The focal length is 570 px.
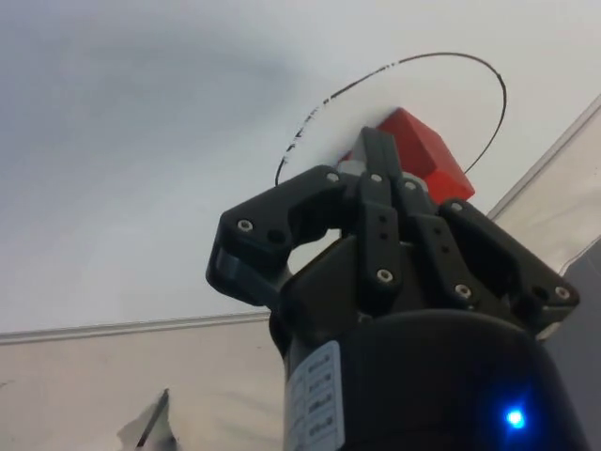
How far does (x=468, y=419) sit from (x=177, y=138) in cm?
24.5

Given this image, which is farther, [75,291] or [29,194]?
[75,291]

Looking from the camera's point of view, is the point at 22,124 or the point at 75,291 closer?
the point at 22,124

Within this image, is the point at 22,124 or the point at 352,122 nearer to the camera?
the point at 22,124

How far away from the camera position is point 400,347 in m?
0.109

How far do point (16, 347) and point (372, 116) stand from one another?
29.9 cm

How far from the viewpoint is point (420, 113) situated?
360mm

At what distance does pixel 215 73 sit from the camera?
0.283m

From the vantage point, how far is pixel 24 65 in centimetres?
24.5

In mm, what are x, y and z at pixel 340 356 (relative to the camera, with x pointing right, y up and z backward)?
(7, -23, -110)

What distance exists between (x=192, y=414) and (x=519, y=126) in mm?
447

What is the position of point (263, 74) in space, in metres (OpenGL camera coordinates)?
(-0.020, 0.082, -0.293)

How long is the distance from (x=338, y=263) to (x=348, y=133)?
22.0 cm

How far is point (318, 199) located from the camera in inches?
6.91

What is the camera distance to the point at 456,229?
0.179 m

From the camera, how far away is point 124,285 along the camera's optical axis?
15.75 inches

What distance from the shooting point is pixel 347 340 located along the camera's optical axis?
112 millimetres

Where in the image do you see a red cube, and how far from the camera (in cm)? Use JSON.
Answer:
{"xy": [427, 155], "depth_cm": 31.6}
